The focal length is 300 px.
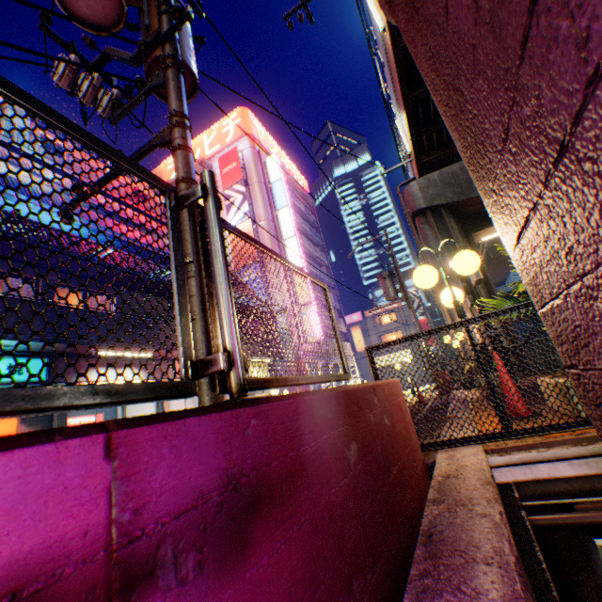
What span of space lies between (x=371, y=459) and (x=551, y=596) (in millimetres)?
2631

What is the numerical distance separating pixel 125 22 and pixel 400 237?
79.0 meters

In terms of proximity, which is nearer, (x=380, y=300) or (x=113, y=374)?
(x=113, y=374)

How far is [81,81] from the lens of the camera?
15.5 ft

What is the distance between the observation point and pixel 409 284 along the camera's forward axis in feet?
241

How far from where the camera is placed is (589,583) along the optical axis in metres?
2.74

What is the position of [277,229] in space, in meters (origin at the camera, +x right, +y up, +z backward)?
(-2.22, 6.84, -28.98)

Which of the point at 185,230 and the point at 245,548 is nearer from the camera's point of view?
the point at 245,548

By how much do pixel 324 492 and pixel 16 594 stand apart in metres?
0.91

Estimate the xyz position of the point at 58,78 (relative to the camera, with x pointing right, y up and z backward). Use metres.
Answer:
(-3.45, 3.16, -4.28)

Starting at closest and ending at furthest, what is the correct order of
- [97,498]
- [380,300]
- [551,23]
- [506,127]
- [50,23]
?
[97,498], [551,23], [506,127], [50,23], [380,300]

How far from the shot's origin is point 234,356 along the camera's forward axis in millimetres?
1379

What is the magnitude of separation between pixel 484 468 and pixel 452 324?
1441 millimetres

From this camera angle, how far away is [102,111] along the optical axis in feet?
15.8

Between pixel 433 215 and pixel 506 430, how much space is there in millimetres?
12440

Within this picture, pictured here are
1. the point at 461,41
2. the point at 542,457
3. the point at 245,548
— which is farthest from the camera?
the point at 542,457

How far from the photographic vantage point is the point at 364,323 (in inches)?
1898

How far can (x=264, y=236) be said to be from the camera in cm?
2833

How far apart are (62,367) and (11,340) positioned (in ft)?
6.88

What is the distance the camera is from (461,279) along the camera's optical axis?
28.2 ft

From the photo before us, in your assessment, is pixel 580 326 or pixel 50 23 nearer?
pixel 580 326

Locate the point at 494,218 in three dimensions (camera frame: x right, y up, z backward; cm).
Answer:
(141, 60, -220)

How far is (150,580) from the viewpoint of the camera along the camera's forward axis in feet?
1.66
